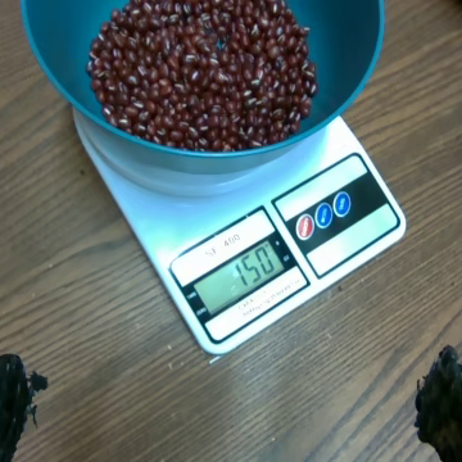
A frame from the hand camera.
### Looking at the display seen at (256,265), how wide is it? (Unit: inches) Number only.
0.8

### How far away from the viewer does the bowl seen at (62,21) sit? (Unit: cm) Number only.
20.9

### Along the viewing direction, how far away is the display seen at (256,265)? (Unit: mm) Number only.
247

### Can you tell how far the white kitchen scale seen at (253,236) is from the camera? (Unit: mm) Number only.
250

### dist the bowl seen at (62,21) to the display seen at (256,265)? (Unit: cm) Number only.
16.5

